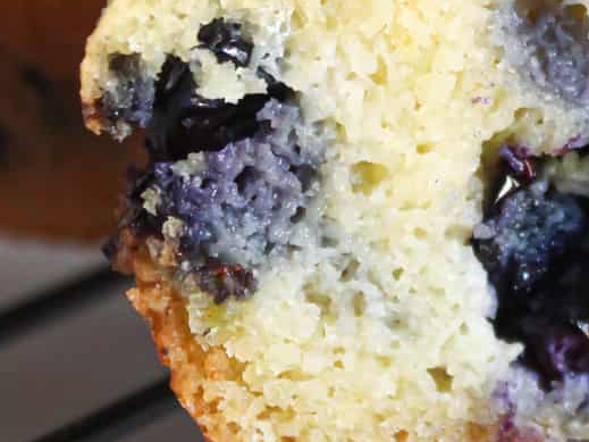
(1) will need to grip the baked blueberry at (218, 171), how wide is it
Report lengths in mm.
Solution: Close to 12 mm.
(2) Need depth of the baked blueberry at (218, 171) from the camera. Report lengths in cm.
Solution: The baked blueberry at (218, 171) sits about 24.3 cm away.
